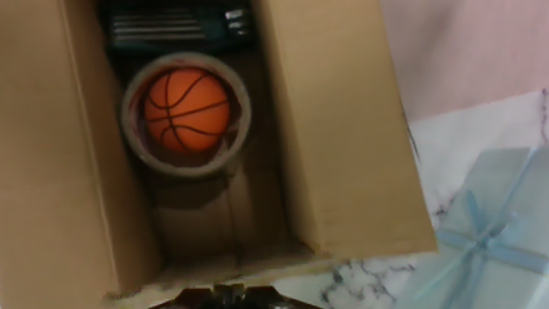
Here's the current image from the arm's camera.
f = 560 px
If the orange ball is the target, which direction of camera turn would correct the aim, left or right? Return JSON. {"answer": "left"}
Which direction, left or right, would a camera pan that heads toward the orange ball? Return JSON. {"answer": "left"}
